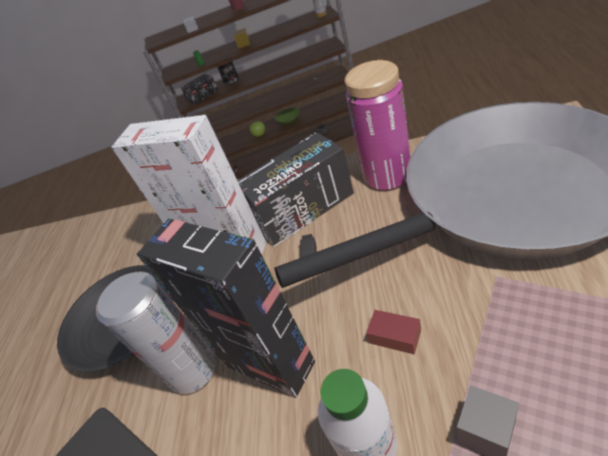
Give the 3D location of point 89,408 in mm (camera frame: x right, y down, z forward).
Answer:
(-220, 185, 453)

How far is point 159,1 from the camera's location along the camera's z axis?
2364 mm

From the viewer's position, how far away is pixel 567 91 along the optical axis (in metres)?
1.98

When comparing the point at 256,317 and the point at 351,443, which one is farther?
the point at 256,317

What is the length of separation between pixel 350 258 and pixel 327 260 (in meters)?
0.02

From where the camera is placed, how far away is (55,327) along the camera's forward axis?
0.55 m

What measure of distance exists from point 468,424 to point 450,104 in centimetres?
206.4

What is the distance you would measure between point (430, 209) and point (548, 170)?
147mm

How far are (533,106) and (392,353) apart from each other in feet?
1.17

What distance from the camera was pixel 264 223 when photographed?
20.38 inches

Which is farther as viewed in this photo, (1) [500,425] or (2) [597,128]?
(2) [597,128]

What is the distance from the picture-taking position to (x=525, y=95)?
80.46 inches

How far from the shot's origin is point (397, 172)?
540 mm

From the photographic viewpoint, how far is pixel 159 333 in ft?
1.20

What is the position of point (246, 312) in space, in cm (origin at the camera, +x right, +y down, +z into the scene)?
(-4.0, 5.9, 31.0)

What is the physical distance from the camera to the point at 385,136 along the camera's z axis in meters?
0.50

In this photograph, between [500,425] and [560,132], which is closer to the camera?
[500,425]
